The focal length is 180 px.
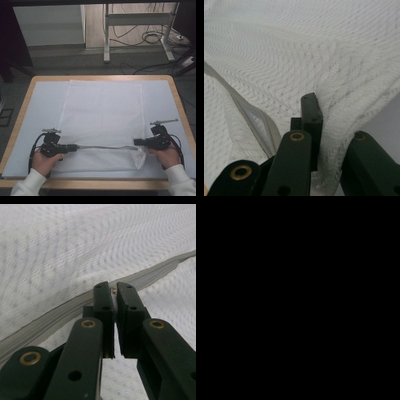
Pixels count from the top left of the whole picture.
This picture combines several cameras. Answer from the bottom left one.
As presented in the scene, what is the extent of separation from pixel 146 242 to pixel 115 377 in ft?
0.432

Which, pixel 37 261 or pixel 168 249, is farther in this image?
pixel 168 249

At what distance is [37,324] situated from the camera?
0.100 metres

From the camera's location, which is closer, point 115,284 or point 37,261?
point 37,261

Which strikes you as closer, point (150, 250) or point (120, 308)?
point (120, 308)

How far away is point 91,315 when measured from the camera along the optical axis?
90 mm

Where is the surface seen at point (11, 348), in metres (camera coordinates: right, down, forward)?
(-0.044, 0.024, 0.092)

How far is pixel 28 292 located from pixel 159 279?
12.9 cm

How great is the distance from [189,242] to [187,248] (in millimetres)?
10

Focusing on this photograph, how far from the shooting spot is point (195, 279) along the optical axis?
0.207 meters

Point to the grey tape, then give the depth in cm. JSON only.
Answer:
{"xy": [50, 322], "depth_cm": 10.3}

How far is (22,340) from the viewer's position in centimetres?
9.4

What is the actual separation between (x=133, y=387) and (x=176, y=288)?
0.109 m

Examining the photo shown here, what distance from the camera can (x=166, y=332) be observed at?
6.8 cm

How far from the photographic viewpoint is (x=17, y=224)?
4.22 inches

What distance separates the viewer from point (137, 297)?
9.2 centimetres

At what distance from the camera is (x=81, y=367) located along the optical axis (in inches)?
2.16

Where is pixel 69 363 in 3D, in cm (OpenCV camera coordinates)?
(-0.9, 1.9, 5.6)
